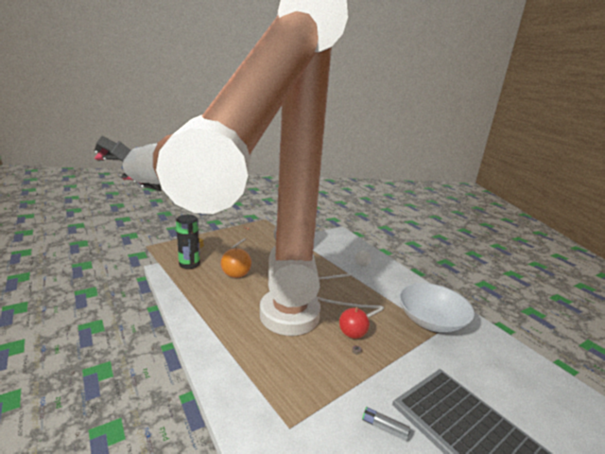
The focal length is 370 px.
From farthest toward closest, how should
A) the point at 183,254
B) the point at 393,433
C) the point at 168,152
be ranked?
the point at 183,254 > the point at 393,433 > the point at 168,152

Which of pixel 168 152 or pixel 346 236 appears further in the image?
pixel 346 236

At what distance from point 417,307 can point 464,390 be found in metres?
0.242

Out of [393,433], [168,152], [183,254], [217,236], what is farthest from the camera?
[217,236]

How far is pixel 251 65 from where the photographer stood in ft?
1.560

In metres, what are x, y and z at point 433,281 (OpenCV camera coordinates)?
(0.823, 0.342, 2.344)

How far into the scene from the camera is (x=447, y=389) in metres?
0.637

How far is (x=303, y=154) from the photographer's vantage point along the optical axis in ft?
2.037

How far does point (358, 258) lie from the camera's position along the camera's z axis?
1.010 metres

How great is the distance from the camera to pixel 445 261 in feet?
8.522

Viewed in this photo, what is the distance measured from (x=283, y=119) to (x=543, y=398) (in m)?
0.662

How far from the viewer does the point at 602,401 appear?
2.164ft

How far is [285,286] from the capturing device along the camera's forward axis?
2.326 feet

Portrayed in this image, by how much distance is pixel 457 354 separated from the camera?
0.741 m

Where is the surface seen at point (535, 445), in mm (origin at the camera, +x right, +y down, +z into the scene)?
(345, 324, 552)

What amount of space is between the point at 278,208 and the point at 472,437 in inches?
18.74

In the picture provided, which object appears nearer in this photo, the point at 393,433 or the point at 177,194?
the point at 177,194

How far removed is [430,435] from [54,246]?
8.388ft

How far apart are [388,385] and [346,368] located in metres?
0.079

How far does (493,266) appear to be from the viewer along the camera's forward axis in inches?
101.87

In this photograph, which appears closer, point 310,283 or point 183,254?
point 310,283

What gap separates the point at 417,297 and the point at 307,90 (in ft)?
1.797

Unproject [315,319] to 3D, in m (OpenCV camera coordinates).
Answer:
(0.026, 0.188, 0.762)
